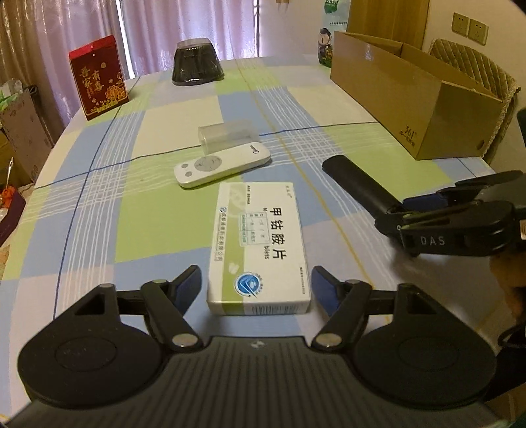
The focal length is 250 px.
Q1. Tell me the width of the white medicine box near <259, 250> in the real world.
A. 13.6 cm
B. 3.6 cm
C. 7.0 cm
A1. C.

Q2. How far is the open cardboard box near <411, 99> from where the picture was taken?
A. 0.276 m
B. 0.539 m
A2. A.

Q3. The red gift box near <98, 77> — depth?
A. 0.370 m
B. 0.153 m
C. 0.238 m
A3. A.

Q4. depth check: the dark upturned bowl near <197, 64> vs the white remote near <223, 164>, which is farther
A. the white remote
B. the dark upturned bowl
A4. B.

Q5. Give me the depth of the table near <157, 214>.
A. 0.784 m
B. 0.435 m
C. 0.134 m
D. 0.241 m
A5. D.

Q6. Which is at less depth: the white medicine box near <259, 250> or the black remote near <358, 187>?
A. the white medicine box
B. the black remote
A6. A.

